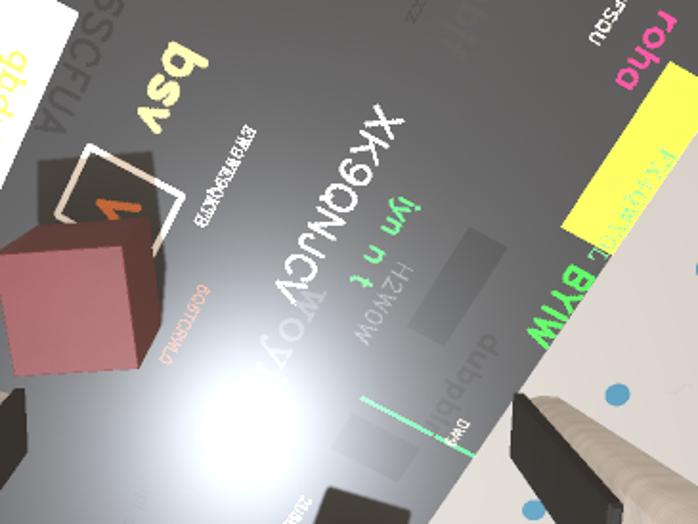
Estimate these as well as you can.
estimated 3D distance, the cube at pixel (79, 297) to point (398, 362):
117 millimeters
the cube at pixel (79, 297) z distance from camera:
222 millimeters
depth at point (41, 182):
251 millimeters
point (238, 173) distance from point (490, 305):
101 millimeters
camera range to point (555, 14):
248 millimeters
